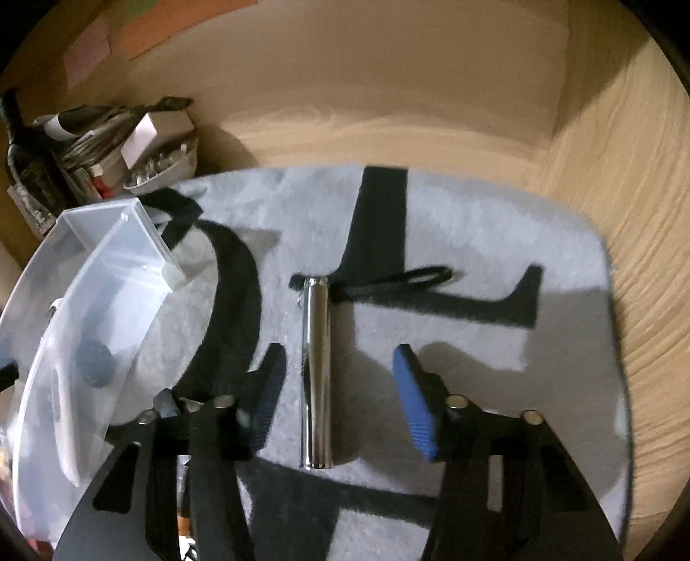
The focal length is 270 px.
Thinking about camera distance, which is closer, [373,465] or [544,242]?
[373,465]

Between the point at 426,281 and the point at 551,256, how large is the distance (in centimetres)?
10.9

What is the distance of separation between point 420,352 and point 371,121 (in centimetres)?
23.7

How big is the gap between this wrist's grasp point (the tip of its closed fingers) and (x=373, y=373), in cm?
1.9

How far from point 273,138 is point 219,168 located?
9.4 centimetres

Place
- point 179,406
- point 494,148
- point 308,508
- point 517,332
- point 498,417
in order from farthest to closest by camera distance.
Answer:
point 494,148
point 517,332
point 179,406
point 308,508
point 498,417

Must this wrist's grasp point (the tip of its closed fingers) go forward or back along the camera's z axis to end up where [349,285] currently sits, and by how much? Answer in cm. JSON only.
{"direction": "forward", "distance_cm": 3.5}

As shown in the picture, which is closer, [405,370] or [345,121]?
[405,370]

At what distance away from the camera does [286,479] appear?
101mm

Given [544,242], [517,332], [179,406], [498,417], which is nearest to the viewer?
[498,417]

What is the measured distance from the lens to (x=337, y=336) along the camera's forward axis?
0.146 metres

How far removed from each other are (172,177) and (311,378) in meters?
0.268

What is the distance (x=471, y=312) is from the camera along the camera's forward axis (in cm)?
14.6

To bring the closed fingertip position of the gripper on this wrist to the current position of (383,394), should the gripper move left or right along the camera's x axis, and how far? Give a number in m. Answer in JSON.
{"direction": "right", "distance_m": 0.022}

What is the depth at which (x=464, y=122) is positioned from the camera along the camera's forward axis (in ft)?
0.714

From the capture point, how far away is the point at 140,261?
174 millimetres

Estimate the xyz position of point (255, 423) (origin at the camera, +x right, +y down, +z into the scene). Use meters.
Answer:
(-0.024, 0.040, 0.069)

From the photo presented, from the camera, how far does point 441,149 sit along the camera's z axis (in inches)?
9.87

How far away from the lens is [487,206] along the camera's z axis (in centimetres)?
18.4

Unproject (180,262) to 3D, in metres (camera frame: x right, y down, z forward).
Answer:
(-0.129, -0.020, 0.191)

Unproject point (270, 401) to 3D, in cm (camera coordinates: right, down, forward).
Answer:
(-2.4, 4.0, 8.6)

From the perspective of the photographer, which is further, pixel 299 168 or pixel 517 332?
pixel 299 168

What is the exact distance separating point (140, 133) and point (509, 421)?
375 millimetres

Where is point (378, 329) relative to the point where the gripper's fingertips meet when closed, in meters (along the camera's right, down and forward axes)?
(0.022, -0.013, 0.017)

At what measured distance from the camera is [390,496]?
93mm

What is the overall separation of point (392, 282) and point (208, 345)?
0.120 metres

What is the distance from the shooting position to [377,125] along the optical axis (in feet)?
0.805
